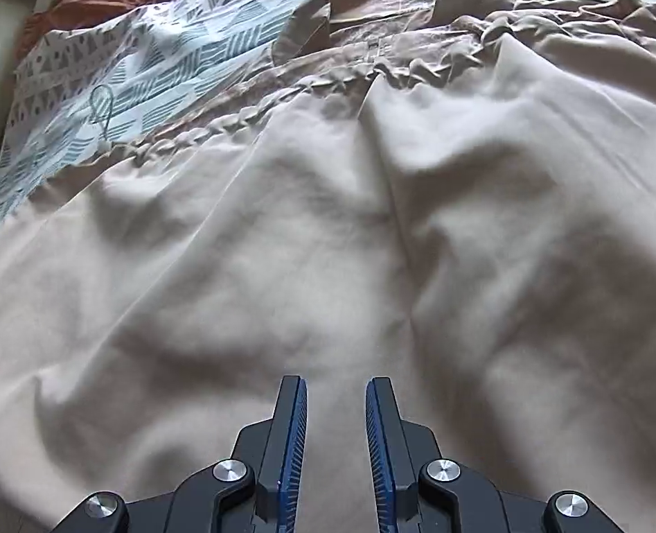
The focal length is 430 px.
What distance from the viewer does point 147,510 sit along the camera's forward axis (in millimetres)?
70

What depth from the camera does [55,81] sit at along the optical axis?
0.710 meters

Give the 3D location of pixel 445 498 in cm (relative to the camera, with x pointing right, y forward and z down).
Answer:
(2.2, 7.2, 4.3)

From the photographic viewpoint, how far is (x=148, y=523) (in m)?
0.067

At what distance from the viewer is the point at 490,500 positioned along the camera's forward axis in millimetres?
69

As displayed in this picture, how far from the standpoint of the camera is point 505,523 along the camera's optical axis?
0.204 feet

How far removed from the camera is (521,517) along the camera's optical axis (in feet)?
0.222

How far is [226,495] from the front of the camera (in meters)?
0.073

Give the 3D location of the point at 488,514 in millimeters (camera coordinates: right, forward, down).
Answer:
(28, 65, 44)

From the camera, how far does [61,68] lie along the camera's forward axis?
0.709m

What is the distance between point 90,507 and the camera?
0.210 feet

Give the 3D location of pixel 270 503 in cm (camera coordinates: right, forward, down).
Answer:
(-1.1, 7.3, 4.4)
